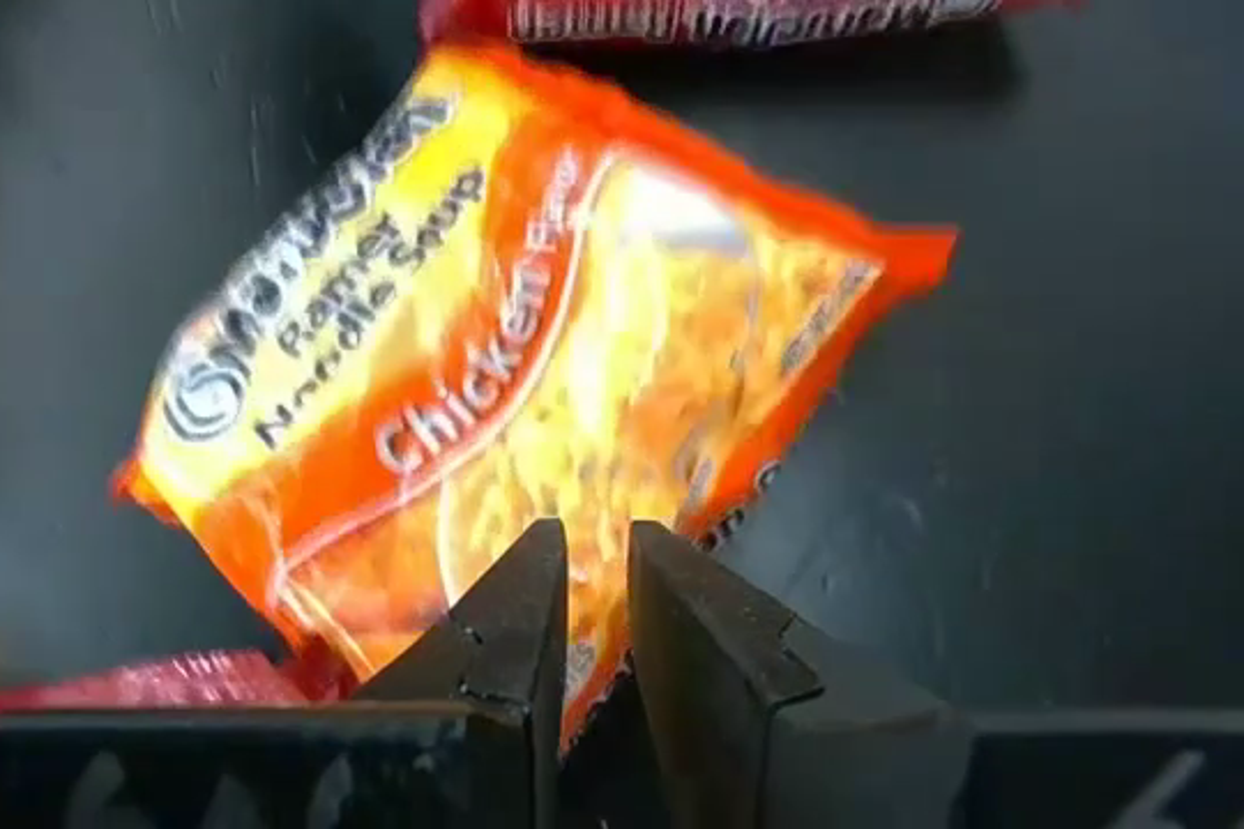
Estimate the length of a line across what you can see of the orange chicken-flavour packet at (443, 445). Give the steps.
Actual size ≈ 12.3 cm
Edges: (288, 639), (696, 133)
Size in the image = √((696 − 288)² + (639 − 133)²) = 650 px
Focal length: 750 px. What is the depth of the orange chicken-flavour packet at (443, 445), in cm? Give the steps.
Depth = focal length × actual size ÷ size in the image = 750 × 12.3 ÷ 650 = 14.2 cm
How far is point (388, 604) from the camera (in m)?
0.13
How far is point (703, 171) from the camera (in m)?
0.14
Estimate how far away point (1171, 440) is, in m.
0.15
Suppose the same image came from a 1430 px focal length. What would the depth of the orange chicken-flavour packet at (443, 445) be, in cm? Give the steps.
Depth = focal length × actual size ÷ size in the image = 1430 × 12.3 ÷ 650 = 27.1 cm
